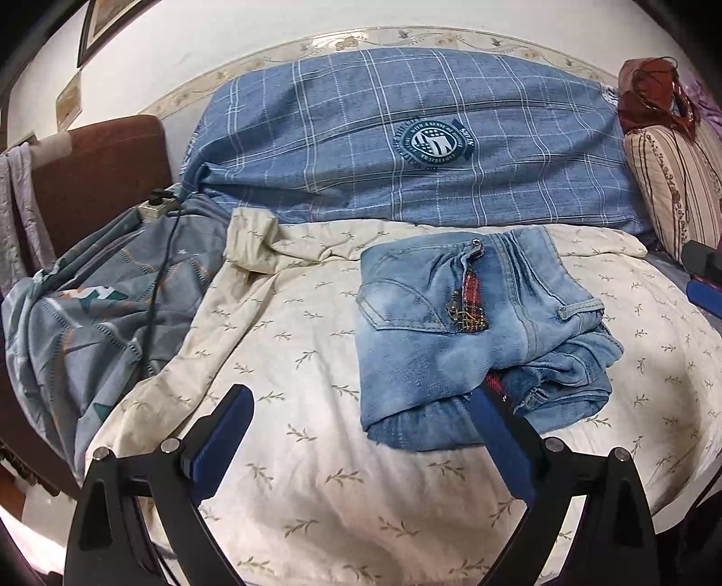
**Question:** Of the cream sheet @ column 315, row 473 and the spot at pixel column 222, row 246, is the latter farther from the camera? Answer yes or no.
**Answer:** yes

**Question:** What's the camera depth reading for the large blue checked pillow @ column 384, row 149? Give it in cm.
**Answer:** 45.1 cm

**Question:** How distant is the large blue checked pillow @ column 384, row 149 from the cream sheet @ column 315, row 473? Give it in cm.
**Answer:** 50.6 cm

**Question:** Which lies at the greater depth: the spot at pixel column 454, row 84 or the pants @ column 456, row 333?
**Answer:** the spot at pixel column 454, row 84

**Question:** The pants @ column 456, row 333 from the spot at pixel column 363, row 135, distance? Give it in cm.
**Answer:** 45.6 cm

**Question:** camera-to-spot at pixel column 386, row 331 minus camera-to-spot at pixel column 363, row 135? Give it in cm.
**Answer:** -27.1 cm

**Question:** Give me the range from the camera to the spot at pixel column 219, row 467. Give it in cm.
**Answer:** 7.3 cm

